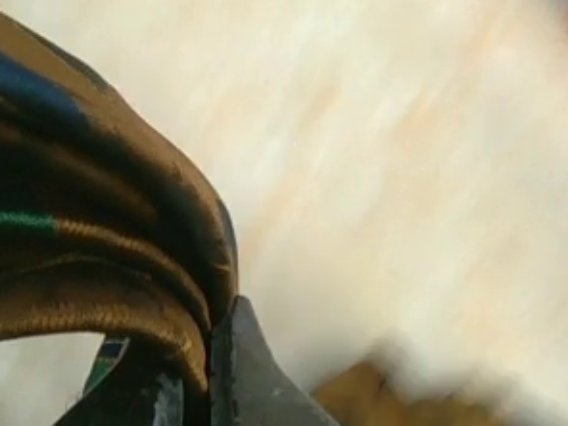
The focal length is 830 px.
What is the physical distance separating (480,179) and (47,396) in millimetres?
214

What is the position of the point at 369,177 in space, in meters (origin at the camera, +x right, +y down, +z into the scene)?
(0.033, -0.014, 0.340)

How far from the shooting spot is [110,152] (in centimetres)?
9.7

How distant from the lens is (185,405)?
97 mm

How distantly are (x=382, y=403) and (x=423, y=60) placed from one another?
17.4cm

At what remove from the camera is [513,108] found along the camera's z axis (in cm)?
40.4

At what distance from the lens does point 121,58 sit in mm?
309

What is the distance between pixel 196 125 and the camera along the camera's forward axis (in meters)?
0.31

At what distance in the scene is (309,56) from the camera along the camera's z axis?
356 mm

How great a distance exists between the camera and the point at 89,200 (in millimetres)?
102

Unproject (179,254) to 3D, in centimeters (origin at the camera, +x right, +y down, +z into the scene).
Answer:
(-1.4, 0.5, 10.9)

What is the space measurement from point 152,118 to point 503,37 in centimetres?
20.8

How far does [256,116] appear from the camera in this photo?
32.7cm

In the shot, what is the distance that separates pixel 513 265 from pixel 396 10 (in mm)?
133

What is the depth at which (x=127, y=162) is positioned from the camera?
9.8cm

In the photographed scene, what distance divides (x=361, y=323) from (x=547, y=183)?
135 mm

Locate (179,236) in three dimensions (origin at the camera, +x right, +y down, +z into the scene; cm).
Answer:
(-1.4, 0.3, 10.7)

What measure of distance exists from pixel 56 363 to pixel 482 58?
263 mm
